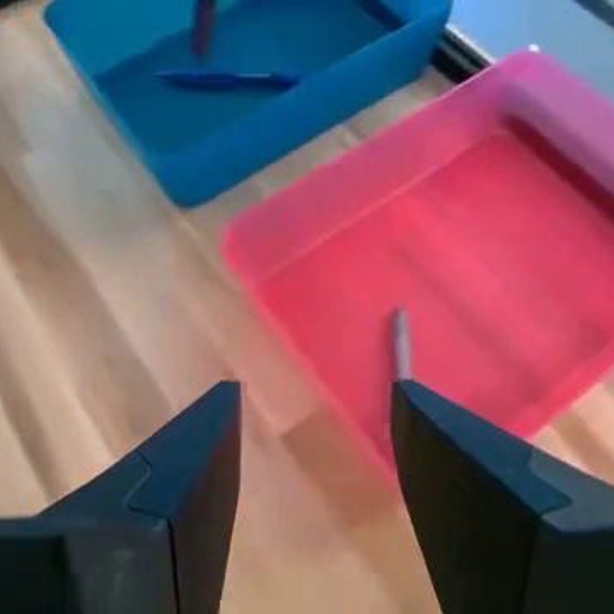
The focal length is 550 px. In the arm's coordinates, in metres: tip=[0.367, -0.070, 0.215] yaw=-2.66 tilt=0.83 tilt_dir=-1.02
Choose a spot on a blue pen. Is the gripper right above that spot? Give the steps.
Blue pen: pixel (198, 79)
Going straight down, the gripper lands at: (324, 524)
Gap right in the picture ≈ -0.088 m
Gap up in the picture ≈ 0.334 m
Picture right, in the arm's axes = (cos(yaw), sin(yaw)) = (cos(-2.66), sin(-2.66)) = (-0.886, -0.463)
Picture up, in the arm's axes = (-sin(yaw), cos(yaw)) = (0.463, -0.886)
Move = gap right × picture right + gap up × picture up = -0.088 × (-0.886, -0.463) + 0.334 × (0.463, -0.886) = (0.233, -0.255) m
Target = tip + move = (0.367, -0.070) + (0.233, -0.255) = (0.600, -0.325) m
Length of the move = √(0.233² + (-0.255)²) = 0.345 m
Lined up (within 0.02 m)? 0.345 ≥ 0.02, so no
